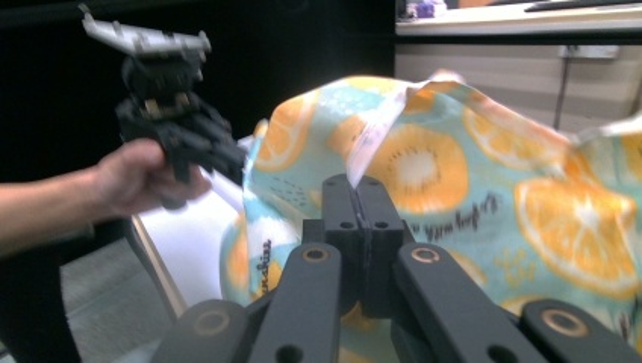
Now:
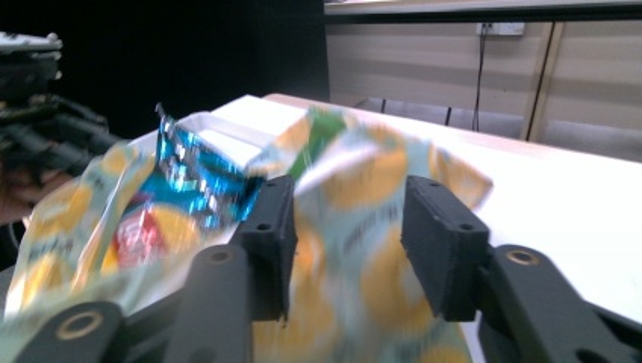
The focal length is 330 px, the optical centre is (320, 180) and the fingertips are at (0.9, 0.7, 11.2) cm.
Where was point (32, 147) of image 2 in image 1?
[195, 144]
